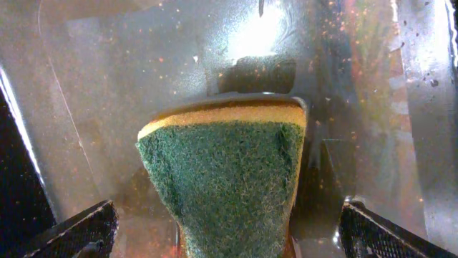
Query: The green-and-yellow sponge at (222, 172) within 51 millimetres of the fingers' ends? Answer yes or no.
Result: yes
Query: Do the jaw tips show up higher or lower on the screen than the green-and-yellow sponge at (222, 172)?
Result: lower
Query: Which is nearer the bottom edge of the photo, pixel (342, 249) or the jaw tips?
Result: pixel (342, 249)
